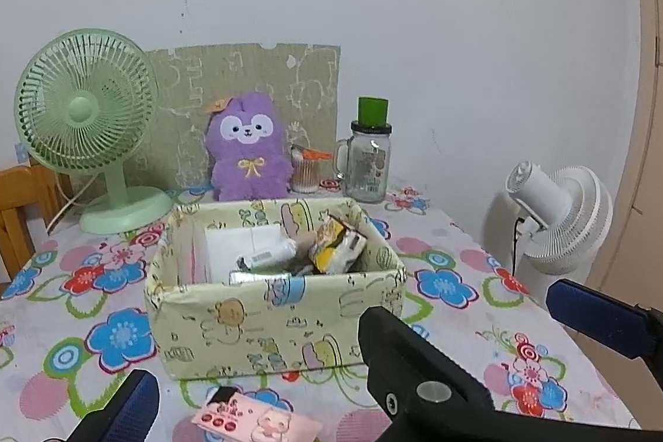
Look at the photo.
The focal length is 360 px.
- Tell me the width of the pale green fabric box in the real world. Round it.
- 19 cm.
- Which is the more faraway one, the green desk fan or the purple plush toy?
- The purple plush toy.
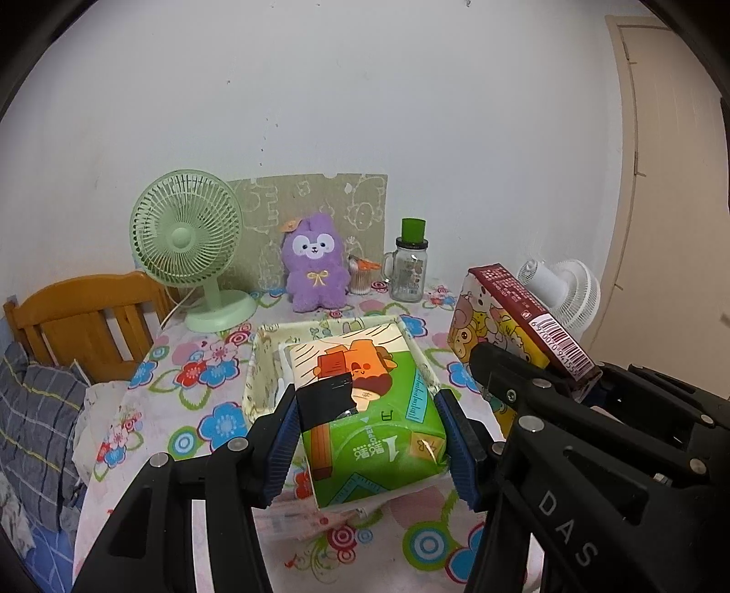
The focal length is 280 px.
- Tell me the width of the purple plush toy in the real world. Round it.
- 13 cm.
- Which is the more faraway one, the green desk fan or the green lid?
- The green lid.
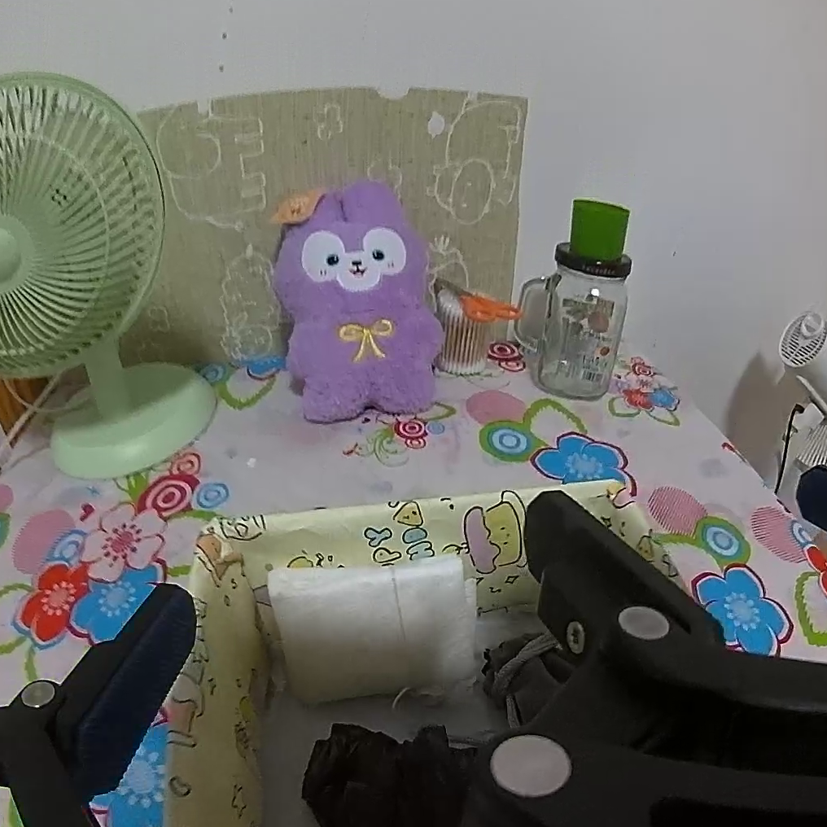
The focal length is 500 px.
- Which is the more faraway one, the green desk fan or the yellow cartoon-print fabric bin?
- The green desk fan.
